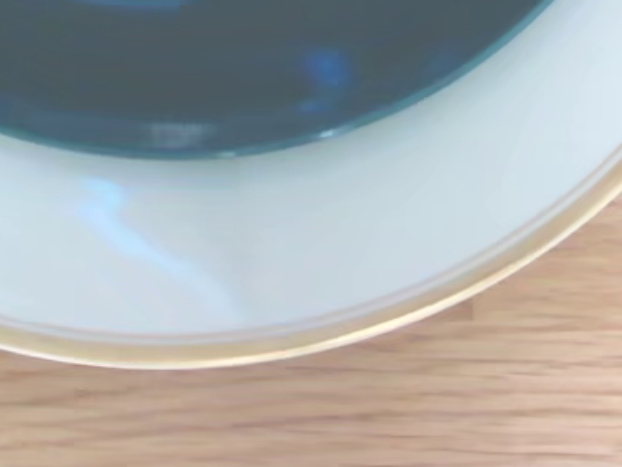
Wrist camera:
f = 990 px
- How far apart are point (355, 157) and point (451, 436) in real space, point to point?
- Straight line: 6.3cm.
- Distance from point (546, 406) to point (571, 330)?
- Just about 1.7cm.
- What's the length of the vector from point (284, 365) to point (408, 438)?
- The distance is about 3.1cm.
